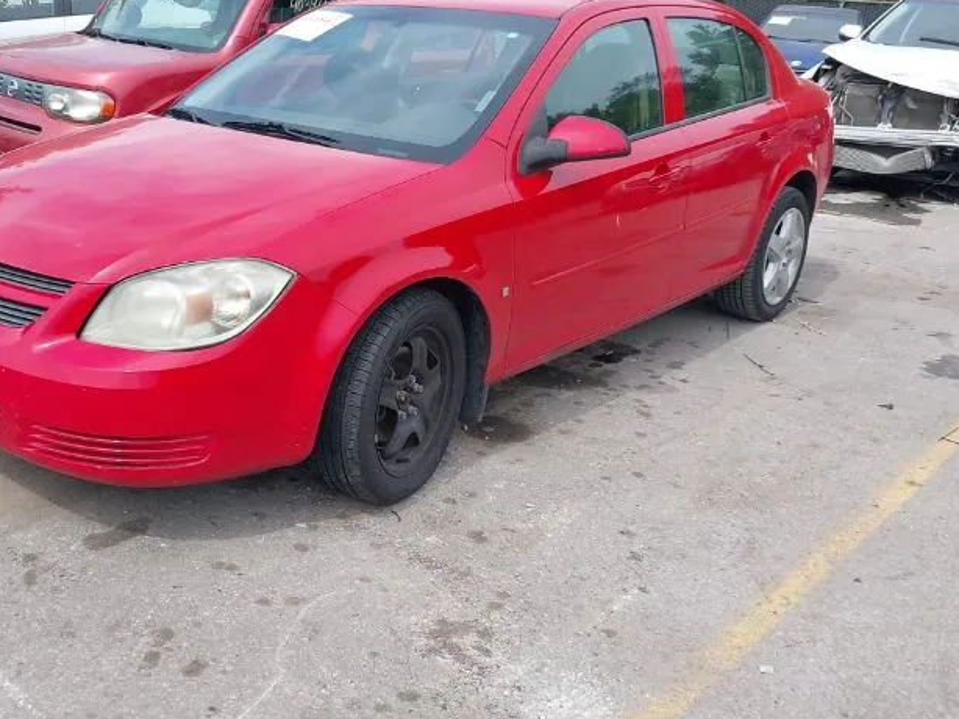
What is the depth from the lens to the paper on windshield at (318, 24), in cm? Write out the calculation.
Opposite edges: (274, 33), (352, 16)
Real size across the line of sight ~ 33.9 cm
Size in pixels = sqrt((352 - 274)**2 + (33 - 16)**2) = 80 px
Focal length ~ 1140 px
Distance from the camera = focal length * real size / size in pixels = 1140 * 33.9 / 80 = 483.1 cm
